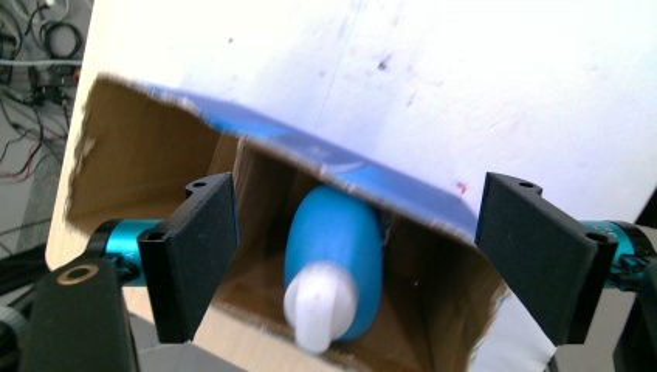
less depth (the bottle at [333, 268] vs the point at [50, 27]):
bottle at [333, 268]
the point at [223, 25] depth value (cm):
34
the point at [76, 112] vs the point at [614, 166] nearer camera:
point at [614, 166]
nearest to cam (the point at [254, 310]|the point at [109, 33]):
point at [254, 310]
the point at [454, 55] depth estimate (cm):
30
